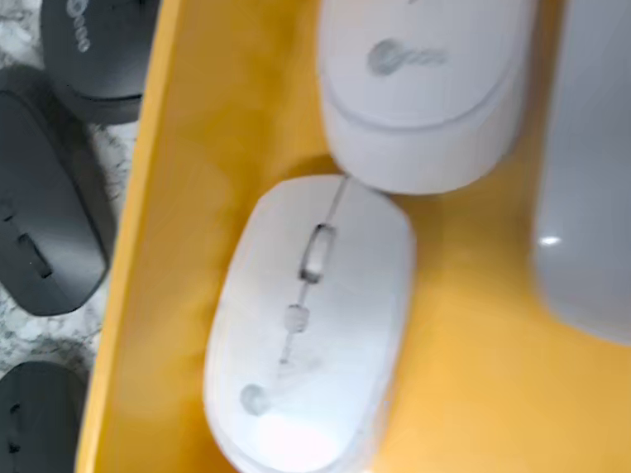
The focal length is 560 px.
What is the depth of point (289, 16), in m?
0.18
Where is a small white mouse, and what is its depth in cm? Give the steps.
Pixel: (314, 301)
Opposite edges: (215, 316), (398, 353)
Span in the image = √((398 - 215)² + (353 - 316)²) = 187 px
Physical span ≈ 5.8 cm
Distance from the camera = focal length × physical span / span in the image = 560 × 5.8 / 187 = 17.4 cm
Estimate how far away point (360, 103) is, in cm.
15.8
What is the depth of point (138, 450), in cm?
16.5
